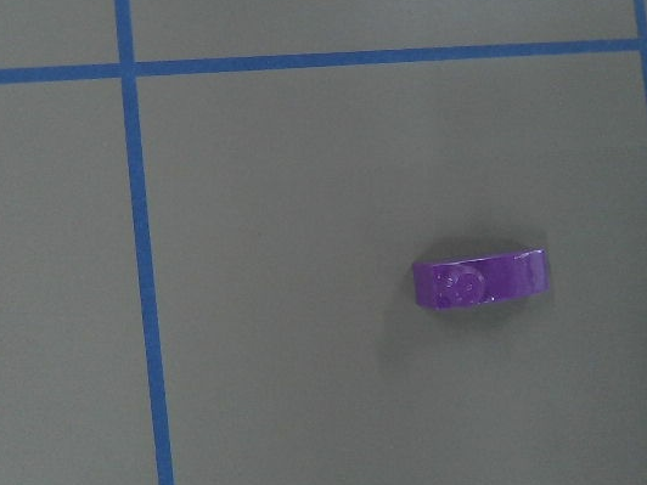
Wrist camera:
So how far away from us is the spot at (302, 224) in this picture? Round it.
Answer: 40 centimetres
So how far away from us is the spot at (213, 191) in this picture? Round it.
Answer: 39 centimetres
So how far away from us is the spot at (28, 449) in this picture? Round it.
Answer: 36 centimetres
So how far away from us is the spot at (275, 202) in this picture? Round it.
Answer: 39 centimetres
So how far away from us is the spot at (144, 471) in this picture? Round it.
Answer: 38 centimetres
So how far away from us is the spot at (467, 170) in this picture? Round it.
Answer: 42 centimetres
